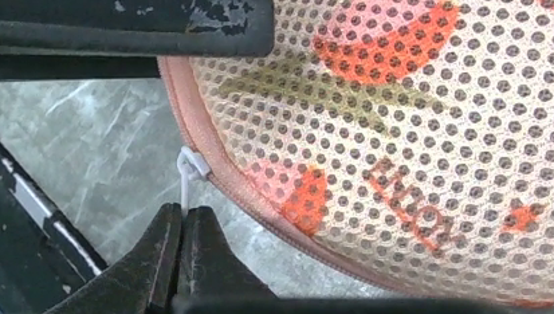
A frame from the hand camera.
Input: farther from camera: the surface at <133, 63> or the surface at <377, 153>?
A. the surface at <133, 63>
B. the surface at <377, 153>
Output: A. the surface at <133, 63>
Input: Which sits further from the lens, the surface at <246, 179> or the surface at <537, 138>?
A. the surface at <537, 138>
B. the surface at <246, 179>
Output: B. the surface at <246, 179>
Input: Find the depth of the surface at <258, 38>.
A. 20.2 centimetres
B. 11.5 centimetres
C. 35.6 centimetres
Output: B. 11.5 centimetres
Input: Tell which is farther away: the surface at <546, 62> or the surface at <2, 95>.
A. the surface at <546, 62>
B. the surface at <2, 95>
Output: B. the surface at <2, 95>
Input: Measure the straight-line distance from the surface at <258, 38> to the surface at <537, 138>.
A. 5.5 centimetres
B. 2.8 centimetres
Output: A. 5.5 centimetres
